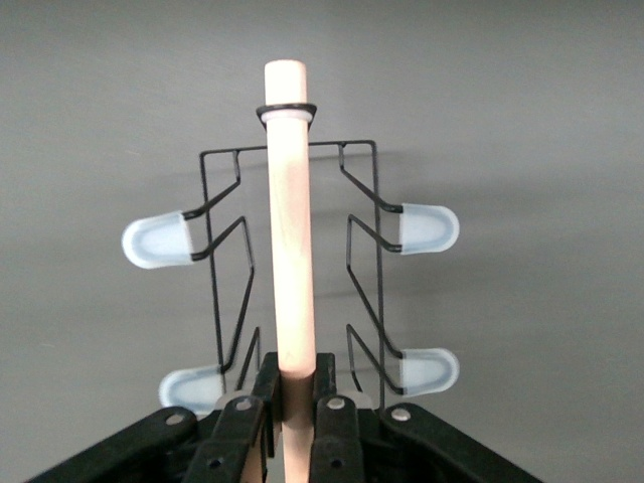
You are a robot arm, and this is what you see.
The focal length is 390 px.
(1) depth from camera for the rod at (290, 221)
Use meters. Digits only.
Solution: 0.130
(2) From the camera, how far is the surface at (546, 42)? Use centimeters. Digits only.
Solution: 35.2
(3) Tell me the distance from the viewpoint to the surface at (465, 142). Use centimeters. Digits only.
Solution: 37.7
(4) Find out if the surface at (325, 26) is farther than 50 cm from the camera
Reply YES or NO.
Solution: NO
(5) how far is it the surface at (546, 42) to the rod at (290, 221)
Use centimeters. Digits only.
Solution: 35.5
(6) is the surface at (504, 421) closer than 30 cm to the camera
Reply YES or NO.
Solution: NO
